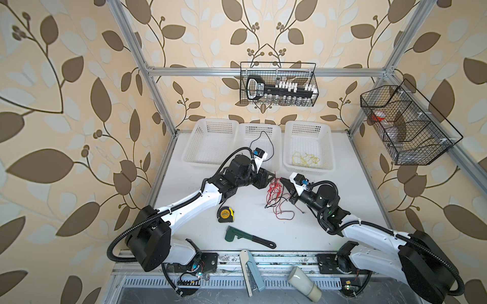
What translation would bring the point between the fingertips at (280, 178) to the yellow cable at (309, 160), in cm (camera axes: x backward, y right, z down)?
-28.6, 20.8, -5.9
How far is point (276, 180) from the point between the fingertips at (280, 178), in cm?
1.8
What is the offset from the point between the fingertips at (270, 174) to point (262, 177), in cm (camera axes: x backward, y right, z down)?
10.4, -3.9, -0.1
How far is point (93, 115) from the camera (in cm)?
65.6
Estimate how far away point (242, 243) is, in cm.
81.3
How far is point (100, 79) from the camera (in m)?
0.68
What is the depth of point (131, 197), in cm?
85.4
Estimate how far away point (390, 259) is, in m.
0.52
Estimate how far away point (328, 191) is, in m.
0.62
